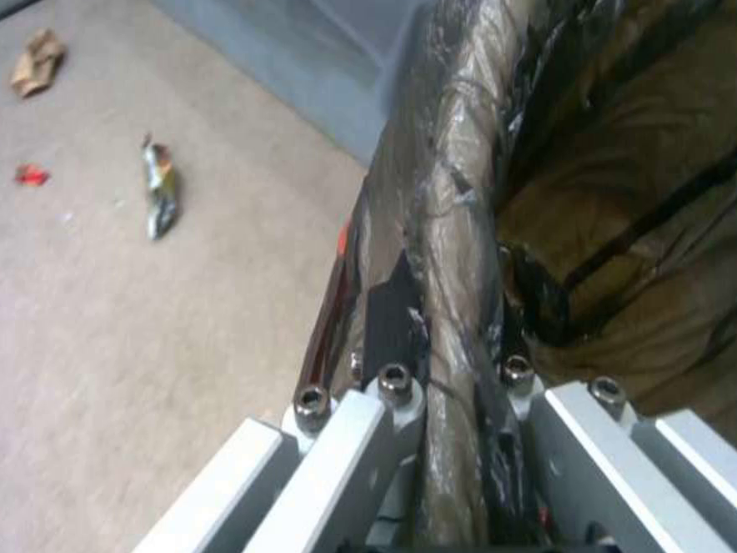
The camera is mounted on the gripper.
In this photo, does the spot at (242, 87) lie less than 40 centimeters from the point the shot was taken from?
No
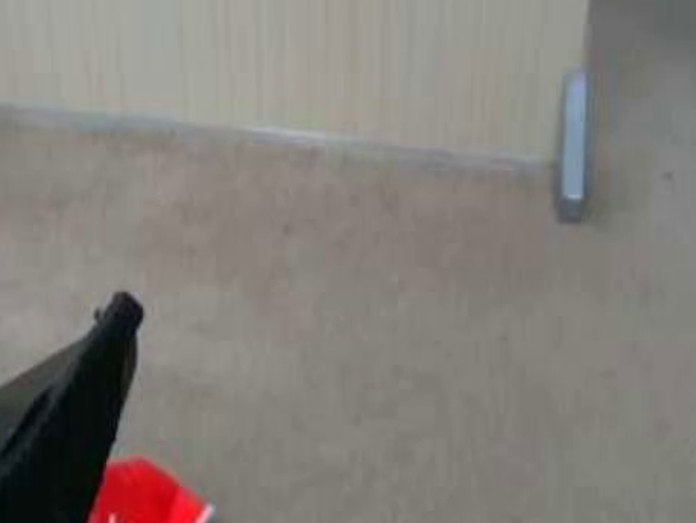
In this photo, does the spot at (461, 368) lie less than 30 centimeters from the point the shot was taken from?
No
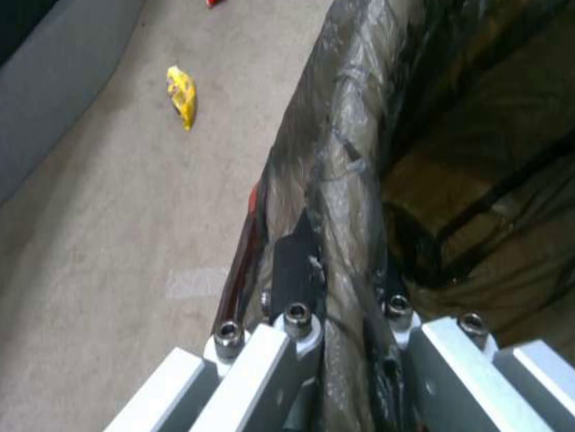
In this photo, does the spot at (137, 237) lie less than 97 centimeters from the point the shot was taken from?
Yes
